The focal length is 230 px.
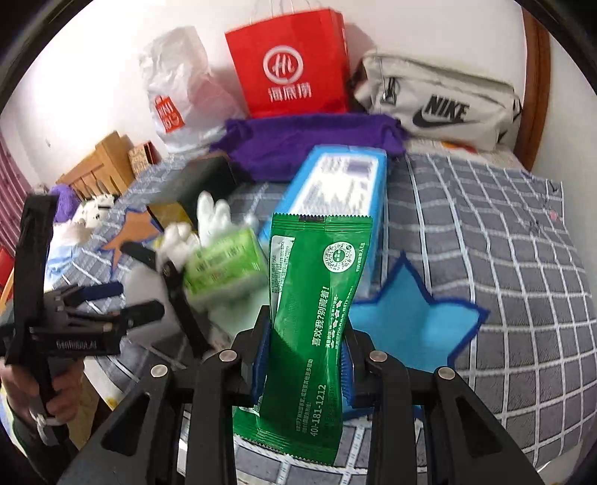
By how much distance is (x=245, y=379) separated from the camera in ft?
0.223

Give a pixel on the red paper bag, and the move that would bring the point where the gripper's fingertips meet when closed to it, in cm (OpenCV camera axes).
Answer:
(295, 67), offset (-1.7, -40.5, 21.4)

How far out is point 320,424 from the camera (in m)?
0.078

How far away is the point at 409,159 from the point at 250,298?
1.036ft

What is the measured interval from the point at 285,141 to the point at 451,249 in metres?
0.350

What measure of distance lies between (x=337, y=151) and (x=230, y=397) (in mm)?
253

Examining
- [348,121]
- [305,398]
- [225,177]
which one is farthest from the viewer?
[348,121]

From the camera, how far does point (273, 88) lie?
1.286ft

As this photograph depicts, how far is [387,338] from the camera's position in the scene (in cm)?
16.3

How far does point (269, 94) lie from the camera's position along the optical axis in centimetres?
40.7

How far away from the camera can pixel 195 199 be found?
0.835ft

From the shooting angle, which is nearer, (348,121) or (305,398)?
(305,398)

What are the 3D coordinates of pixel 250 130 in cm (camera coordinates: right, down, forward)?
(-11.9, -28.0, 45.9)

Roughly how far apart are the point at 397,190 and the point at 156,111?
22.60 inches

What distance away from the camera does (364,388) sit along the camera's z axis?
2.54 inches

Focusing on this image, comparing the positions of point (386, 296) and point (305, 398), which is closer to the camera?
point (305, 398)

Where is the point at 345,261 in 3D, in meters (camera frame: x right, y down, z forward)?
(0.019, 0.003, 0.103)

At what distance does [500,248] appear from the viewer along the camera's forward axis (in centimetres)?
18.7

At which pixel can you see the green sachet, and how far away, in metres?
(316, 321), 0.097 metres

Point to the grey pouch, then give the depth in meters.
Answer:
(444, 105), 0.296 meters
